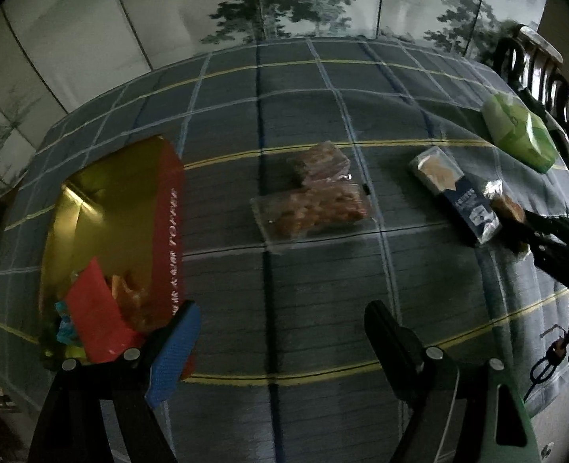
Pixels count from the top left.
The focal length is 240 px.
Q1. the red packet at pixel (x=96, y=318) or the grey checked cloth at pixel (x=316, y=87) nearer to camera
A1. red packet

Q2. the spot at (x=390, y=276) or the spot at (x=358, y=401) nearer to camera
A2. spot at (x=358, y=401)

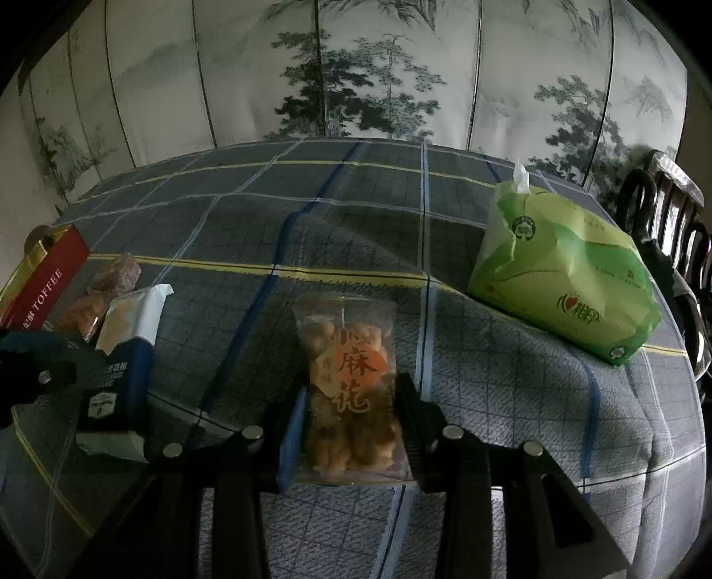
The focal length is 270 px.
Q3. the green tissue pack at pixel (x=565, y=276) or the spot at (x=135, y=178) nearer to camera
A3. green tissue pack at pixel (x=565, y=276)

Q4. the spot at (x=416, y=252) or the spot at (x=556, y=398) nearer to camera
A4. spot at (x=556, y=398)

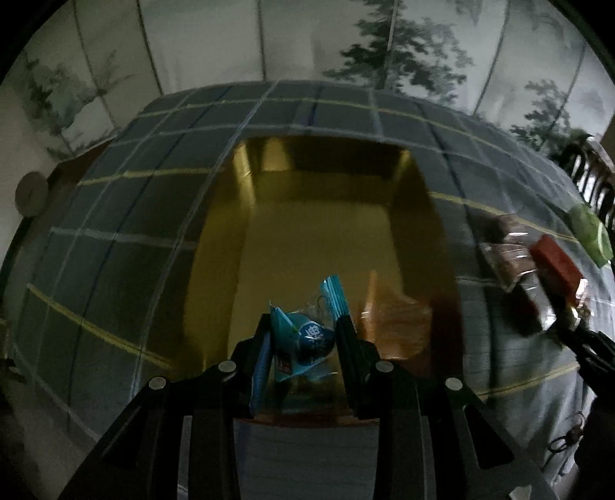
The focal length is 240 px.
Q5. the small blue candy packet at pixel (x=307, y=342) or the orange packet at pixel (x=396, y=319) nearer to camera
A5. small blue candy packet

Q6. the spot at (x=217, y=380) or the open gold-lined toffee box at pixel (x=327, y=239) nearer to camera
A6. spot at (x=217, y=380)

